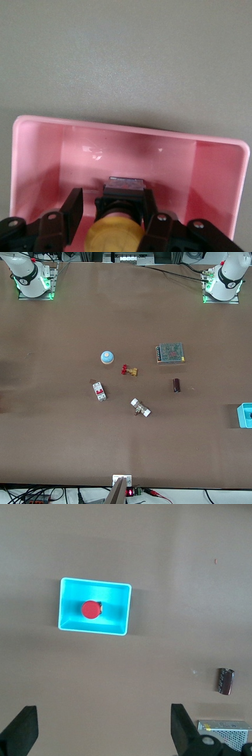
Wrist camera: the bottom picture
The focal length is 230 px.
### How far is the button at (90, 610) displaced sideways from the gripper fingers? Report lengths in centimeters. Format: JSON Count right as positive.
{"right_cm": -5.1}

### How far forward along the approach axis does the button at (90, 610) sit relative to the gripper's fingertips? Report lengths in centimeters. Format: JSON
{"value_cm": 30.5}

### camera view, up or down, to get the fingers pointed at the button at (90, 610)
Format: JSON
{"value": "up"}

